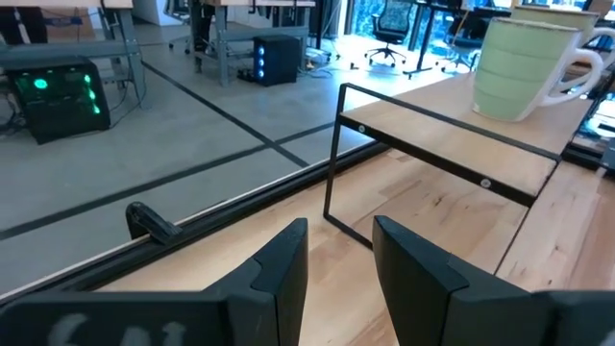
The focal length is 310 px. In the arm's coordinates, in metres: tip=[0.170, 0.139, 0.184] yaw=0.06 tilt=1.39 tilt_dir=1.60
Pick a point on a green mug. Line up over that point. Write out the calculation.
Green mug: at (530, 51)
Spot straight below the gripper: below the picture
Error right in the picture ≈ 0.216 m
Error up in the picture ≈ 0.258 m
Picture right, in the arm's axes = (cos(yaw), sin(yaw)) = (cos(0.06), sin(0.06)) = (0.998, 0.060)
Picture up, in the arm's axes = (-sin(yaw), cos(yaw)) = (-0.060, 0.998)
Move = error right × picture right + error up × picture up = 0.216 × (0.998, 0.060) + 0.258 × (-0.060, 0.998) = (0.200, 0.270) m
Goal = tip + move = (0.170, 0.139) + (0.200, 0.270) = (0.370, 0.409) m
Distance to move = √(0.200² + 0.270²) = 0.336 m
Lined up before moving (within 0.02 m)? 0.336 ≥ 0.02, so no
